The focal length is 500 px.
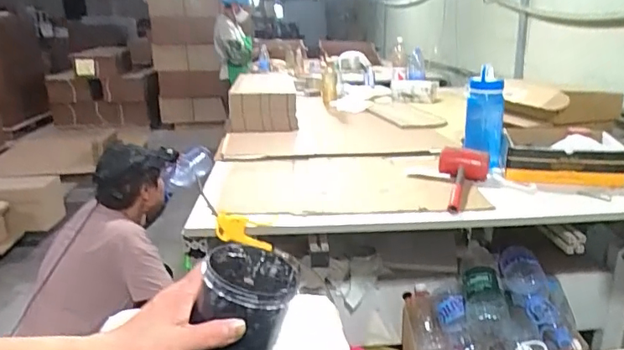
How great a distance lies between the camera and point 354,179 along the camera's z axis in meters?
1.586

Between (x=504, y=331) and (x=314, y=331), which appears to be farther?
(x=504, y=331)

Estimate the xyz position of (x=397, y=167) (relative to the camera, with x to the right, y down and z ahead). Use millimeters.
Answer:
(266, -25, 1525)

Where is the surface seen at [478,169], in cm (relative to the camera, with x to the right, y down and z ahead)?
(44.6, -1.4, 130.9)

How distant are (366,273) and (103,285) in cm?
91.4

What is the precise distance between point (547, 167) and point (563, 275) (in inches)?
19.21

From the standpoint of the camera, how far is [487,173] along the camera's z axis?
1.313m

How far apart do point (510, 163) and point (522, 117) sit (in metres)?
0.312

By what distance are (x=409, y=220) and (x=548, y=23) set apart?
1.313m

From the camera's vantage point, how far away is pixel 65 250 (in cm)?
186.5

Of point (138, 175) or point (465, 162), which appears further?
point (138, 175)

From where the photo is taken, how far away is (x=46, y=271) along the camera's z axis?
1.921 meters

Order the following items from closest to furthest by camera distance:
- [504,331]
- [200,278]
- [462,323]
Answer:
[200,278]
[504,331]
[462,323]

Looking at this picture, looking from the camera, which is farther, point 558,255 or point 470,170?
point 558,255

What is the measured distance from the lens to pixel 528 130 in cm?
148.1

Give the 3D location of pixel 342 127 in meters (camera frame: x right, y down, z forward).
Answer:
(0.156, -0.238, 2.500)

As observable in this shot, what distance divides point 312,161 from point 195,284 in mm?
1209

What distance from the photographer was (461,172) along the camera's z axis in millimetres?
1312

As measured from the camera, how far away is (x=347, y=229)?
109.7cm

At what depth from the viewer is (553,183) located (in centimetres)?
125.3

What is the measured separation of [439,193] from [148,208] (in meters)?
1.109

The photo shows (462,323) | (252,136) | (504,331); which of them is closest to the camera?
(504,331)

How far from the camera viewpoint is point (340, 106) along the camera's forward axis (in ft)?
8.533
